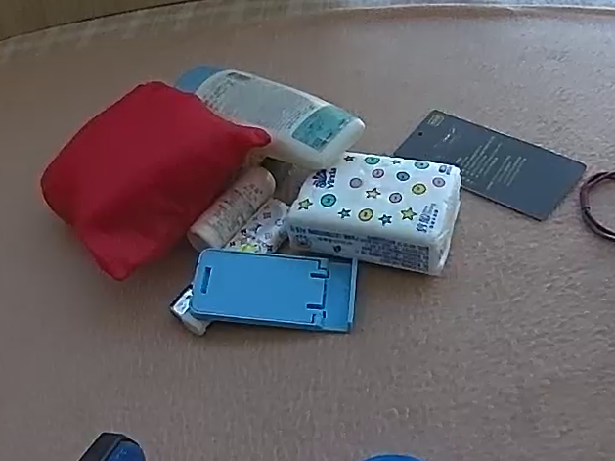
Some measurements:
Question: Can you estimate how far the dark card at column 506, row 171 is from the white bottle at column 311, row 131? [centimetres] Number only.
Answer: 10.8

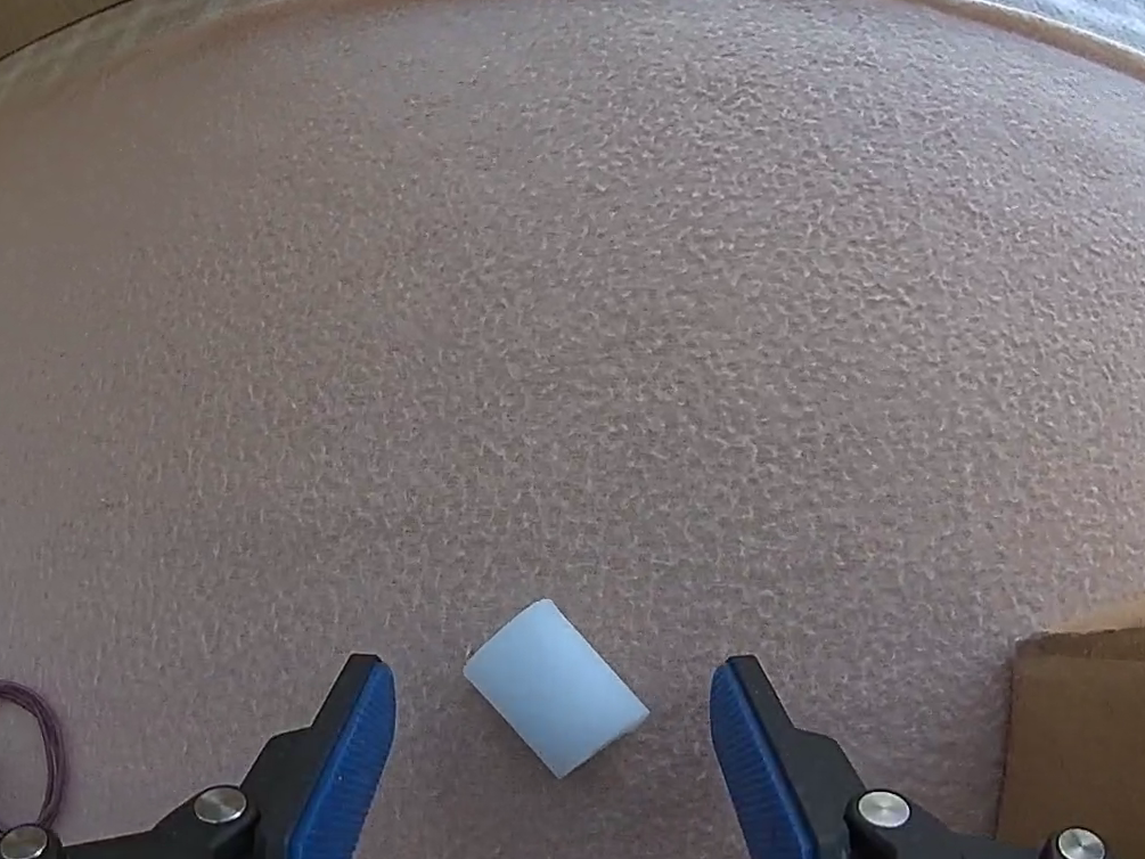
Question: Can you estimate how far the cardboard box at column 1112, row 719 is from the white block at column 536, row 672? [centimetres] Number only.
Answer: 10.2

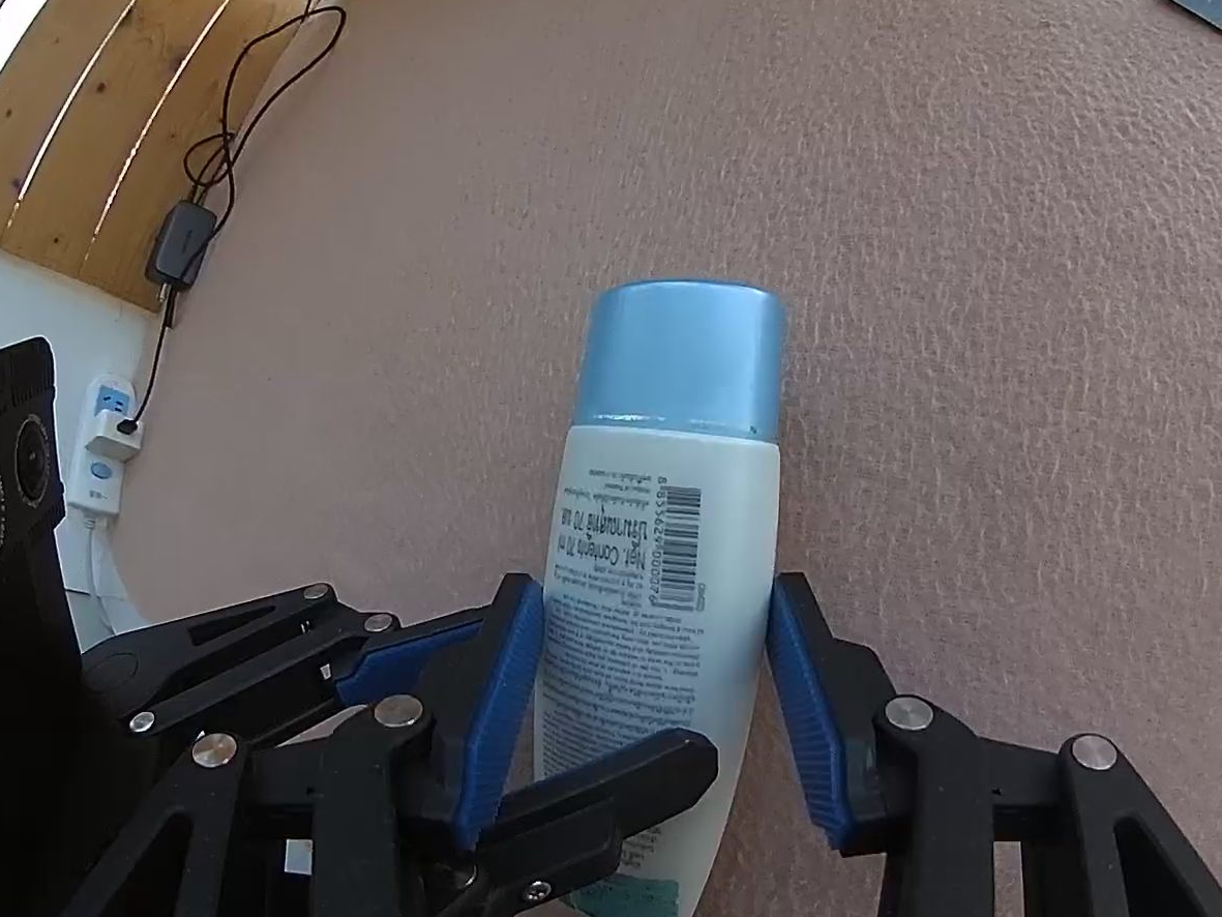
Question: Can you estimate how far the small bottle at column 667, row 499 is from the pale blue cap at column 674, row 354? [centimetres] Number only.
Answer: 2.6

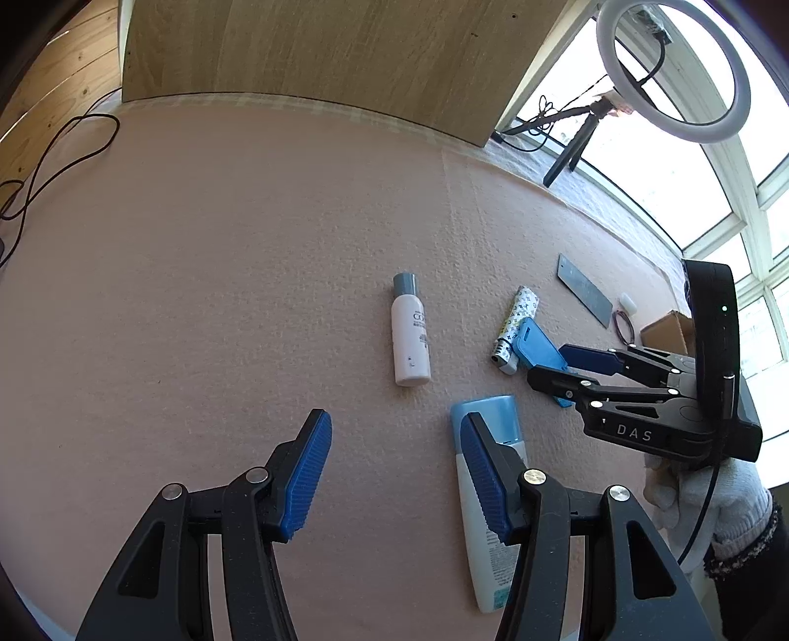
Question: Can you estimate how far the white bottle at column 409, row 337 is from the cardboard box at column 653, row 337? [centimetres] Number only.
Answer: 35.4

